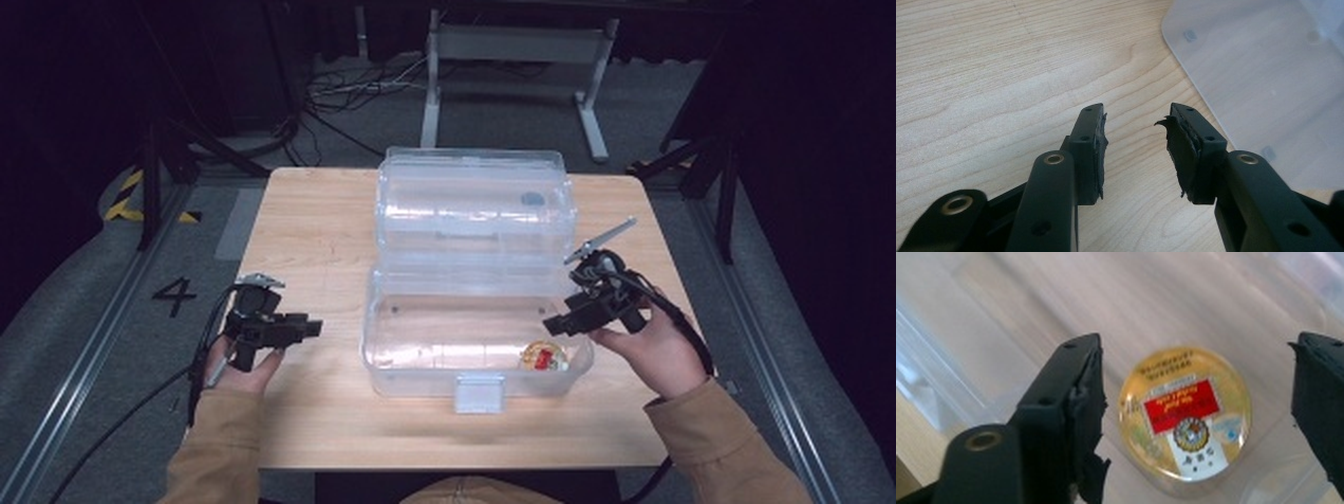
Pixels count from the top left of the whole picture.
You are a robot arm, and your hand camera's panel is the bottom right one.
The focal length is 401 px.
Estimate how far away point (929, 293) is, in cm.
25.8
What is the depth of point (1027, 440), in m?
0.07
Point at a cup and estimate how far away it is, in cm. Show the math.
Pixel: (1186, 416)
Edge pixels: (1134, 367), (1233, 466)
Span in pixels = √((1233 - 1134)² + (466 - 367)²) = 140 px
Physical span ≈ 7.0 cm
Distance from the camera = focal length × physical span / span in pixels = 401 × 7.0 / 140 = 20.1 cm
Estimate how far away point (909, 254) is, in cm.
26.4
